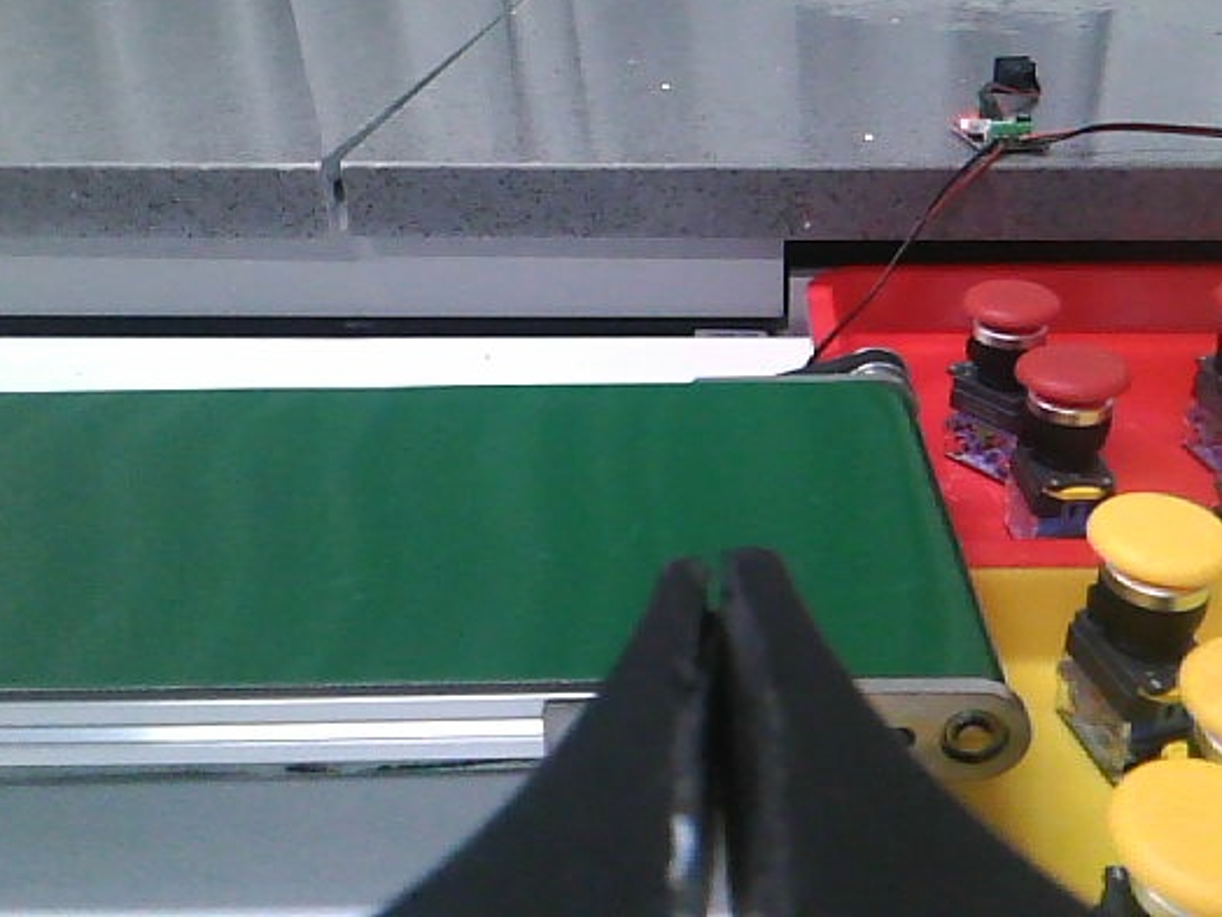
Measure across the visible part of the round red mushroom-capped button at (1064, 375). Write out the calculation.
Physical size ≈ 3.7 cm
Edge pixels: (1017, 375), (1129, 375)
Apparent size = 1129 − 1017 = 112 px
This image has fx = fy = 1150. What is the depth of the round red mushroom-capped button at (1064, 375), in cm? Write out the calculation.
Distance = focal length × physical size ÷ apparent size = 1150 × 3.7 ÷ 112 = 38.0 cm
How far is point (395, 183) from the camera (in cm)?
56.4
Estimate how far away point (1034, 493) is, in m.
0.409
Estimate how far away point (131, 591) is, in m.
0.307
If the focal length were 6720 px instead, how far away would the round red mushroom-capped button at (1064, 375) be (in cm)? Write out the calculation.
Distance = focal length × physical size ÷ apparent size = 6720 × 3.7 ÷ 112 = 222.0 cm
